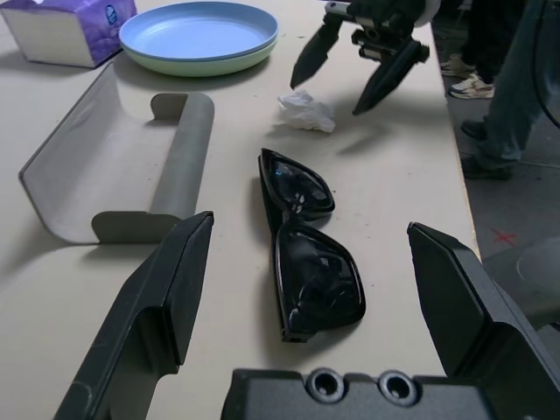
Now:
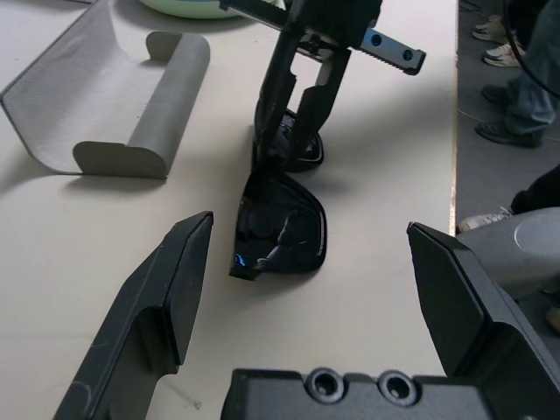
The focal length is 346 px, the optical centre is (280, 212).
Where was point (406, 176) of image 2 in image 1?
[423, 223]
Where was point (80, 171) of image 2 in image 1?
[97, 240]
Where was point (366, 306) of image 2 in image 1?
[411, 364]
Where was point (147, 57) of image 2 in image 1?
[151, 117]
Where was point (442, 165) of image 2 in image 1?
[455, 210]
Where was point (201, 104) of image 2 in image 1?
[212, 162]
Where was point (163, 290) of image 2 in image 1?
on the gripper
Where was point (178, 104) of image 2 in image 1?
[193, 165]
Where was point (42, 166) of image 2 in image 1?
[57, 238]
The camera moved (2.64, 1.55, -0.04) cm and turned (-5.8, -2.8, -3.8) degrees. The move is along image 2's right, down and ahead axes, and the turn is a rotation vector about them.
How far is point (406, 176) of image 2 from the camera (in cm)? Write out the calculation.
Same point in image 1: (423, 223)
Lens distortion: small
Without the rotation = (423, 223) rotated by (5.8, 2.8, 3.8) degrees = (443, 198)
Shift in x = 443 - 406 = 37 px
Pixels from centre = 443 - 280 = 163 px
Depth = (focal length × move right - pixels from centre × move ahead) / shift = (346 × 2.64 - 163 × (-0.04)) / 37 = (913.44 - (-6.52)) / 37 = 919.96 / 37 = 24.9 cm
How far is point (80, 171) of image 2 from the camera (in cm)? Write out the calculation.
Same point in image 1: (97, 240)
Lens distortion: small
Without the rotation = (97, 240) rotated by (5.8, 2.8, 3.8) degrees = (118, 193)
Shift in x = 118 - 80 = 38 px
Pixels from centre = 118 - 280 = -162 px
Depth = (focal length × move right - pixels from centre × move ahead) / shift = (346 × 2.64 - (-162) × (-0.04)) / 38 = (913.44 - 6.48) / 38 = 906.96 / 38 = 23.9 cm
